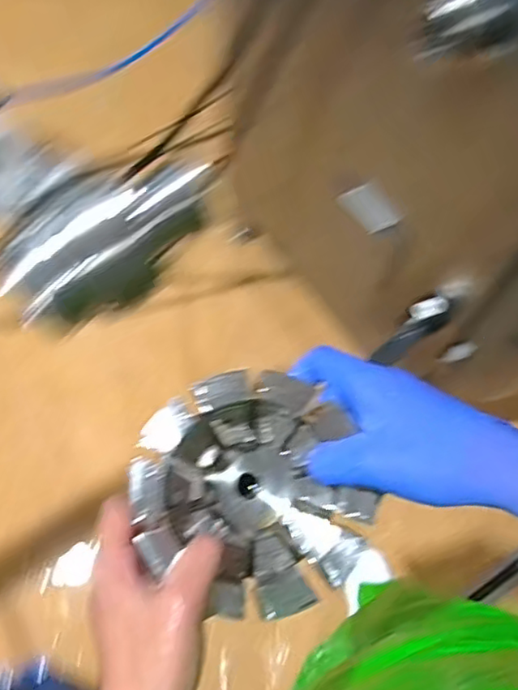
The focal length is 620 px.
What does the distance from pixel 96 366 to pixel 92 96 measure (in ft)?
2.419

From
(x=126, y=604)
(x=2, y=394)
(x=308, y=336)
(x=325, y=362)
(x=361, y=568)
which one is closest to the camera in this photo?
(x=126, y=604)

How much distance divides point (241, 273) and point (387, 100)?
0.568 m

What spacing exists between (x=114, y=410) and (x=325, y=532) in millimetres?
1333

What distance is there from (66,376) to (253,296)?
0.537 metres

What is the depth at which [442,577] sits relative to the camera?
1.412 metres

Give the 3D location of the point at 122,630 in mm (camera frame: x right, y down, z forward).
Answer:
(-68, 141, 300)

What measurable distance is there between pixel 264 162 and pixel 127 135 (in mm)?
479

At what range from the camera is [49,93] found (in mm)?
1031

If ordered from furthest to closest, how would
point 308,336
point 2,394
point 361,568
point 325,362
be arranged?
point 308,336, point 2,394, point 361,568, point 325,362

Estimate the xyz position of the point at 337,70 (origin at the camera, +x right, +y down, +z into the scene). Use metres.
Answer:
(0.158, -0.558, 1.291)

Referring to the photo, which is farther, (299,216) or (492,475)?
(299,216)

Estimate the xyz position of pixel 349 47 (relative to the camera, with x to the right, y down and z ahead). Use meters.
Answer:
(0.177, -0.583, 1.251)

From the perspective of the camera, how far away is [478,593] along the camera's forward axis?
140.2 cm

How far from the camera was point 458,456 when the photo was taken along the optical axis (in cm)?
32.0

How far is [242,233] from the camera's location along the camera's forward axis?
1614 millimetres

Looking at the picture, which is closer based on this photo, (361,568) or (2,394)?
(361,568)

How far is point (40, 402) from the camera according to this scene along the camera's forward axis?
1.555m

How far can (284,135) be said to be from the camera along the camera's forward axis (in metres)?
1.443

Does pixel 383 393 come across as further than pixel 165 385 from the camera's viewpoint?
No

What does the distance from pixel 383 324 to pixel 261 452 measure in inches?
50.83

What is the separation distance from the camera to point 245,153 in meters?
1.494

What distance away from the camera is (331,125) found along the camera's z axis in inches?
54.58
